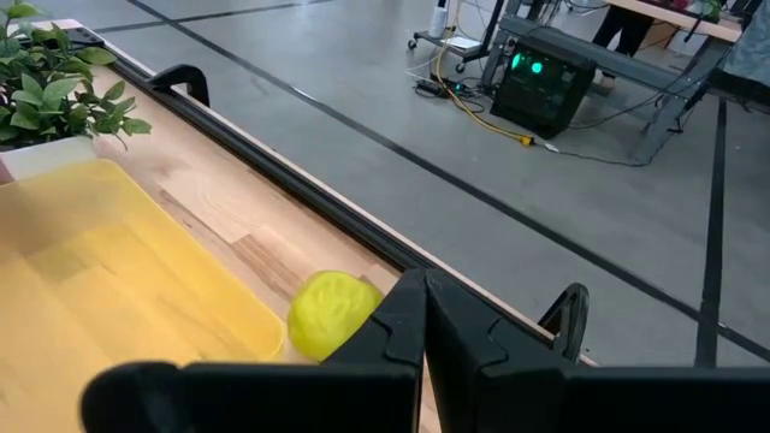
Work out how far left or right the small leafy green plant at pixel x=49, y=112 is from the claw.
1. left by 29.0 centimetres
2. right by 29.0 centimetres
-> 1
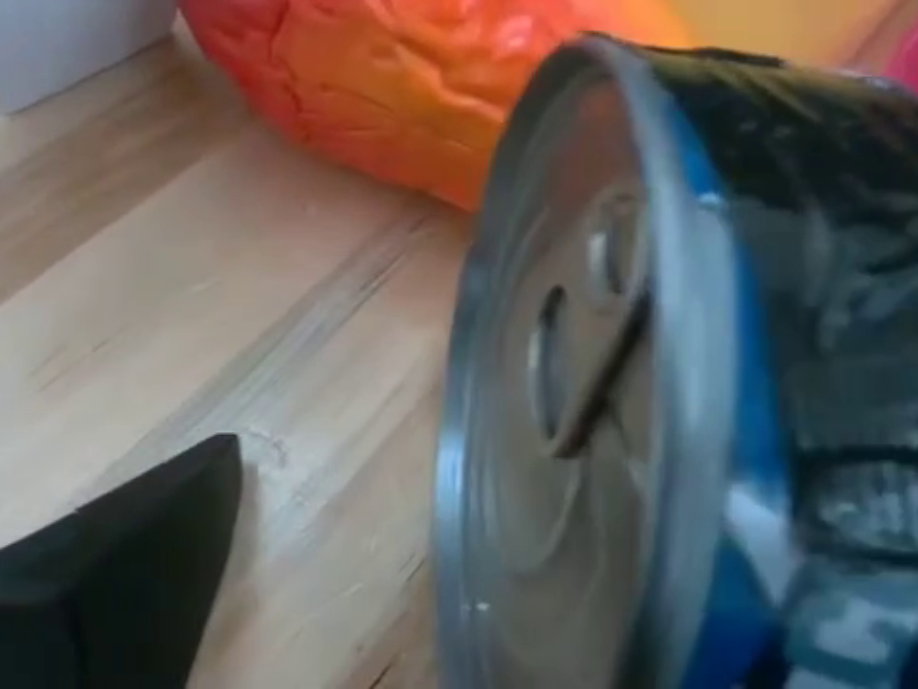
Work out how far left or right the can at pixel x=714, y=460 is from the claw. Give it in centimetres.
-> Right by 1.2 centimetres
